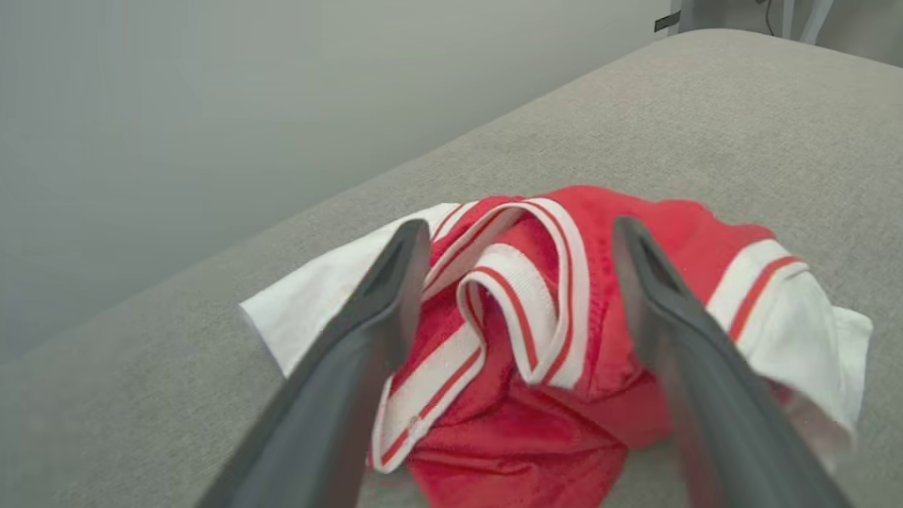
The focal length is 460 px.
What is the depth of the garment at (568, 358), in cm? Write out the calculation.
Actual size ≈ 11.7 cm
Edges: (524, 198), (607, 494)
Apparent size = √((607 - 524)² + (494 - 198)²) = 307 px
Distance = focal length · actual size / apparent size = 460 · 11.7 / 307 = 17.5 cm
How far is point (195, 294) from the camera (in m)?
0.261
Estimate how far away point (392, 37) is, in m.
0.491
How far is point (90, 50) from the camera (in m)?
0.357
